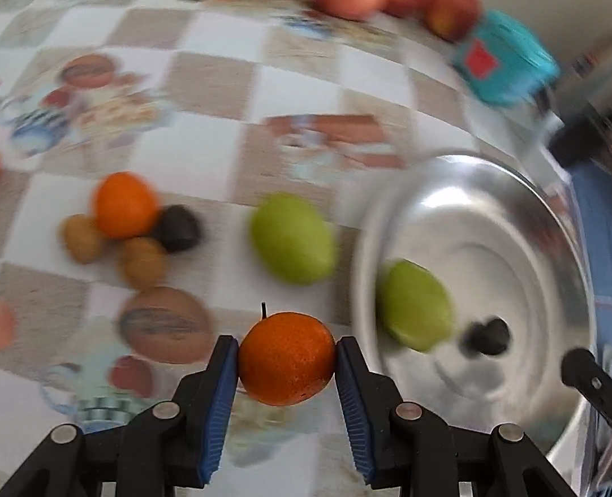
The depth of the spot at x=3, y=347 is 129 mm.
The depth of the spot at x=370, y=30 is 299 mm.
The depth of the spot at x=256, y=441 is 156 mm.
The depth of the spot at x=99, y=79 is 199 mm.
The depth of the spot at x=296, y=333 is 109 mm.
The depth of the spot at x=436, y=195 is 231 mm.
